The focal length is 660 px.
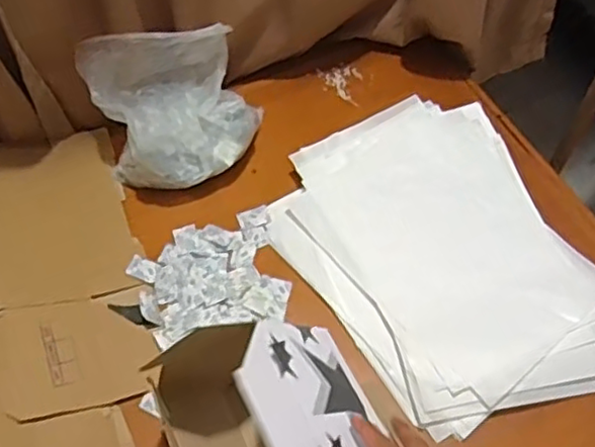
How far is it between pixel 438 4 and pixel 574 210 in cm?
32.8

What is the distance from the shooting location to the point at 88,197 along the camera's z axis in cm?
88.1

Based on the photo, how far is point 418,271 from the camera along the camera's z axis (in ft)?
2.675

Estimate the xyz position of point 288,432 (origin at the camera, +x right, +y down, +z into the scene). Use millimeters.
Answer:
(-7, 162, 512)

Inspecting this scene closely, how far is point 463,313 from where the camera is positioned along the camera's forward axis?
78.4 cm

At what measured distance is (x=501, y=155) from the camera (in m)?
0.915

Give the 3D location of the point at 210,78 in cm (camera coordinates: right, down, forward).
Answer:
(-11.7, -19.6, 89.9)

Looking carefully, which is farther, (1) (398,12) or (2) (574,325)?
(1) (398,12)

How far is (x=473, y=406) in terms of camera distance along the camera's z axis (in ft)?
2.383

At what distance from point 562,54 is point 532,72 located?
9.6 centimetres

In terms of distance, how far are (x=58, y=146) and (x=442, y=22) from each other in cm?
56.3

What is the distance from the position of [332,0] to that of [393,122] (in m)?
0.190

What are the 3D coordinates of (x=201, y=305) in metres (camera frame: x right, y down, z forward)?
(-0.115, 0.099, 0.799)

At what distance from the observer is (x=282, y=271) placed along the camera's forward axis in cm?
83.6

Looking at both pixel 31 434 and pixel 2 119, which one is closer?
pixel 31 434

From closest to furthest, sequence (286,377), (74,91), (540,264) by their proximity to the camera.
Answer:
1. (286,377)
2. (540,264)
3. (74,91)

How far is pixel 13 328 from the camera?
2.464 ft

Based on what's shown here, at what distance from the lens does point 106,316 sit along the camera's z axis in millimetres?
793

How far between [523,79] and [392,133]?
1.043 metres

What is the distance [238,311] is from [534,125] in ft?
4.386

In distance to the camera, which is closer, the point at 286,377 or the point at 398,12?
the point at 286,377

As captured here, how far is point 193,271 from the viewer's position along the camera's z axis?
0.826 metres

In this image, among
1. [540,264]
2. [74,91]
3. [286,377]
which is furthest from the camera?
[74,91]
